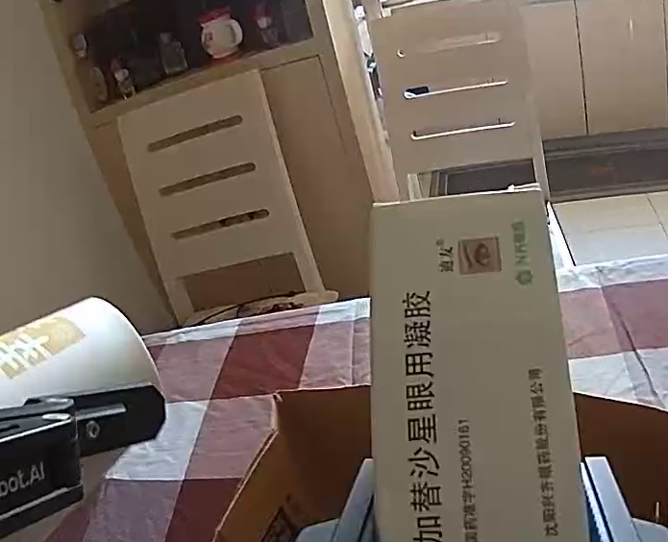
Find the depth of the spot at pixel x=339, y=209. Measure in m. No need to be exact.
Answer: I'd estimate 1.34 m.
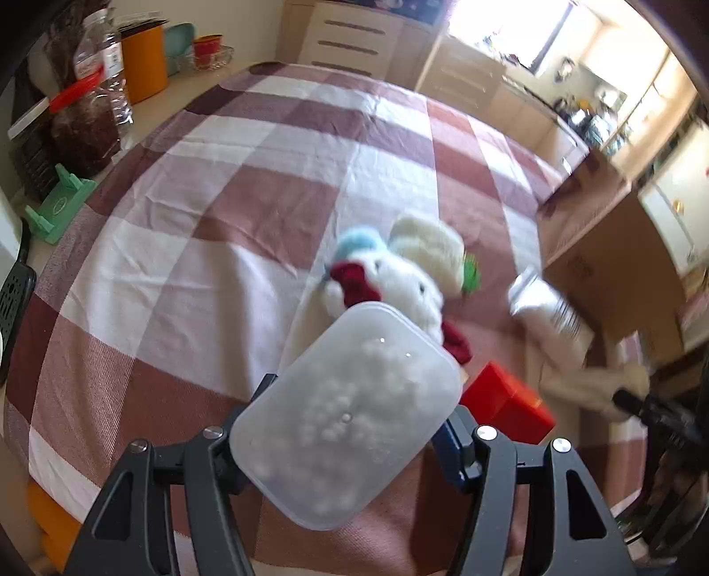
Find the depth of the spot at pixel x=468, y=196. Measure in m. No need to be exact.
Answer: I'd estimate 0.30 m.
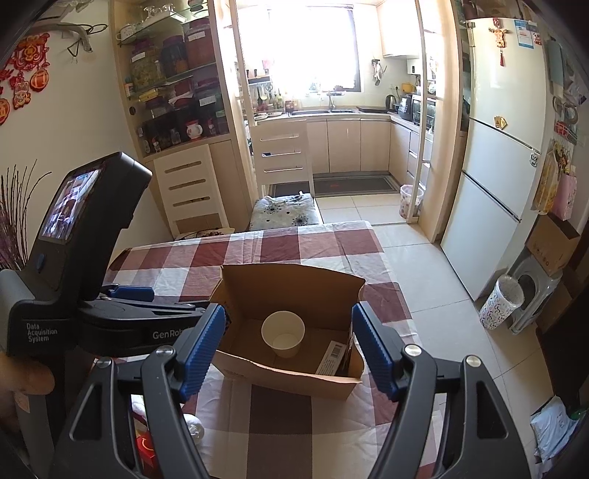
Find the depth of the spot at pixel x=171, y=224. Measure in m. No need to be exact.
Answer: I'd estimate 1.26 m.
